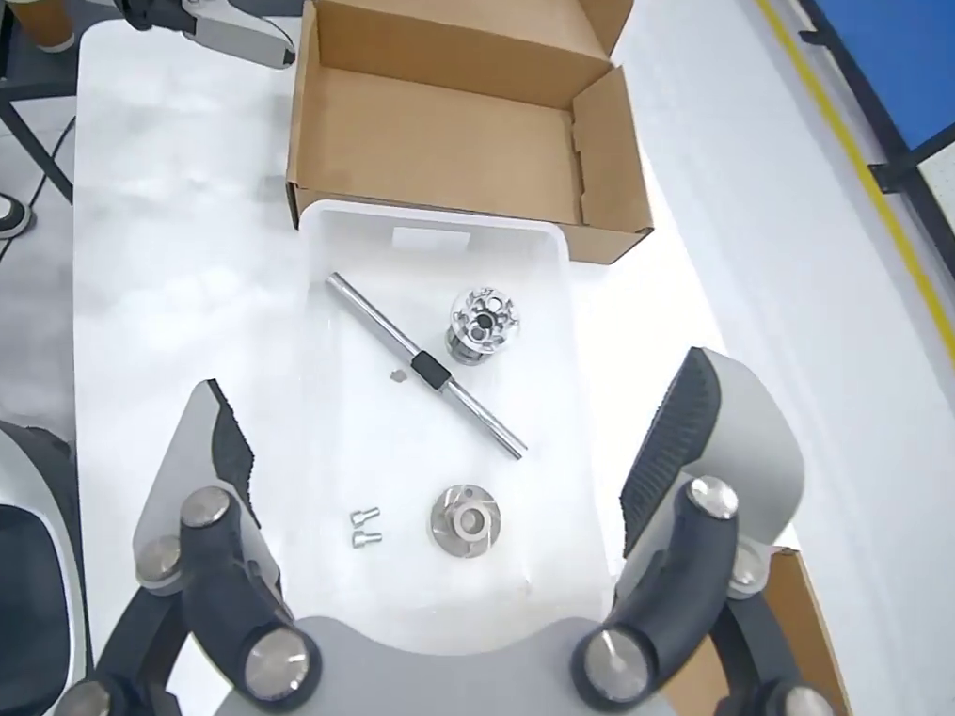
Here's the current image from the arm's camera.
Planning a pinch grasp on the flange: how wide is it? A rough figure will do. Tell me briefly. Somewhere near 6 centimeters.
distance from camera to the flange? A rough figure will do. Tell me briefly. About 35 centimeters.
